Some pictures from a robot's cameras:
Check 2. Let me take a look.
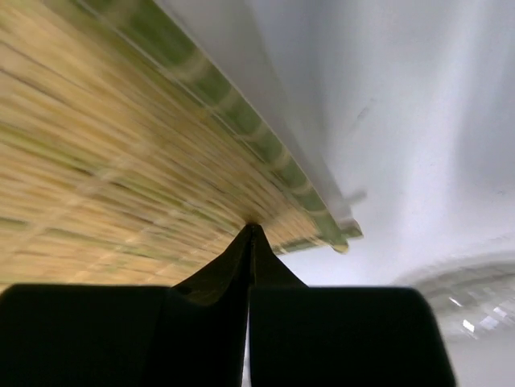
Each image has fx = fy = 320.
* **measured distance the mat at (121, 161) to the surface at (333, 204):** 100 mm
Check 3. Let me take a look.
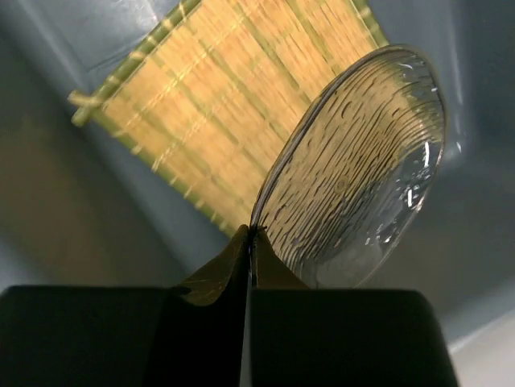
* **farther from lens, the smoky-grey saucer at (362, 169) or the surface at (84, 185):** the surface at (84, 185)
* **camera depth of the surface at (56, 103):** 228 mm
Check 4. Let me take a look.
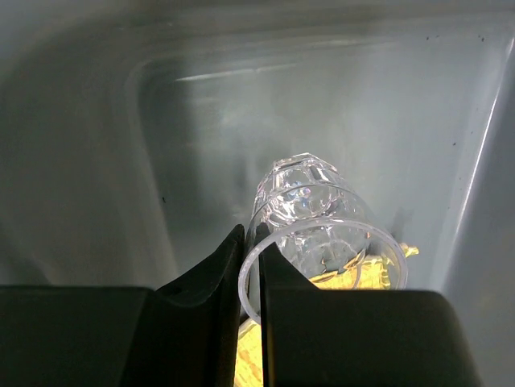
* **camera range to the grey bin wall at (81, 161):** 188 mm
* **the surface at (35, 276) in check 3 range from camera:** 142 mm
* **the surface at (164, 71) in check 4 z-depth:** 183 mm
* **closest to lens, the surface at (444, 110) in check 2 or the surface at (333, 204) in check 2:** the surface at (444, 110) in check 2
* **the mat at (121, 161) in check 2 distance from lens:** 113 mm
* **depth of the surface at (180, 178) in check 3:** 267 mm
